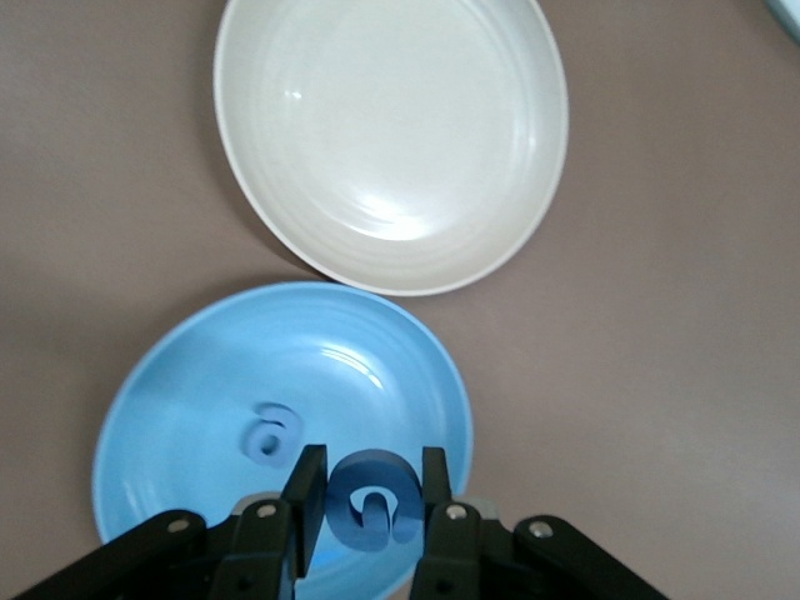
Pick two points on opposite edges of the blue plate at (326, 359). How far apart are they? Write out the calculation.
Real span ≈ 17.8 cm
Edges: (104, 424), (459, 375)
Apparent span = √((459 − 104)² + (424 − 375)²) = 358 px
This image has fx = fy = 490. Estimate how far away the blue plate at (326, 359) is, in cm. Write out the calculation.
Distance = focal length × real span / apparent span = 490 × 17.8 / 358 = 24.4 cm
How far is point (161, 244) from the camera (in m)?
0.239
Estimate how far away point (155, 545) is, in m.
0.102
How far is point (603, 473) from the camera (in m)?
0.364
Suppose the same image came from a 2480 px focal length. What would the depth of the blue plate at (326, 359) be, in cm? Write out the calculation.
Distance = focal length × real span / apparent span = 2480 × 17.8 / 358 = 123.3 cm
